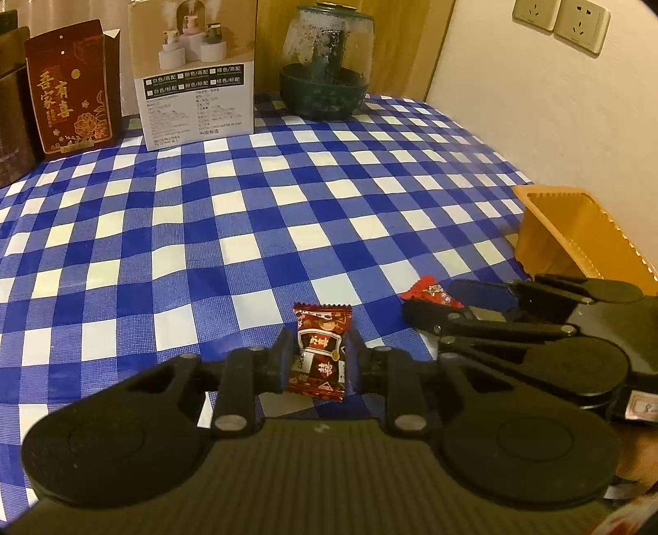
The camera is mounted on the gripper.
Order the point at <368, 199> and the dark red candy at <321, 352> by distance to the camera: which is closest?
the dark red candy at <321, 352>

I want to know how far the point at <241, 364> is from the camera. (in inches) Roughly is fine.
about 3 inches

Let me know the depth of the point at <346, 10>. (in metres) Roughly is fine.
about 0.29 metres

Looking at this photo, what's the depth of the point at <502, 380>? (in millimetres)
about 71 millimetres

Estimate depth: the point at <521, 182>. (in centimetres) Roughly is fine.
about 39 centimetres

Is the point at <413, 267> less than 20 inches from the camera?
yes

